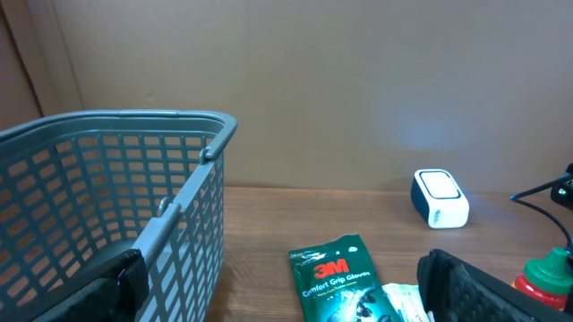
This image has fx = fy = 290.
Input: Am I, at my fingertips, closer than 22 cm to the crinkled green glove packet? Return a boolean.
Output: false
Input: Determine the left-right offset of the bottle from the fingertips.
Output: 28.4 cm to the right
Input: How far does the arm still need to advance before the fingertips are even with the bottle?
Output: 15.7 cm
